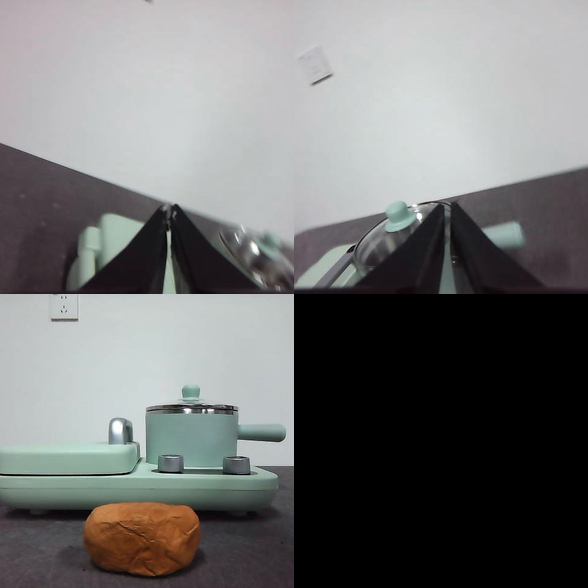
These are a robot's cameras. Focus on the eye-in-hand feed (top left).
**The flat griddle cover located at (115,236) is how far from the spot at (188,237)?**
Straight-line distance, the spot at (188,237) to the flat griddle cover located at (115,236): 34.4 cm.

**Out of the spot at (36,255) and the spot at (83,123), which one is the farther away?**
Given the spot at (36,255) and the spot at (83,123), the farther one from the lens is the spot at (83,123).

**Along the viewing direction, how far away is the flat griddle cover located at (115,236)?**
The estimated depth of the flat griddle cover located at (115,236) from the camera is 41.2 cm.

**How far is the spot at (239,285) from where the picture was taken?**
The picture puts the spot at (239,285) at a depth of 6.5 cm.

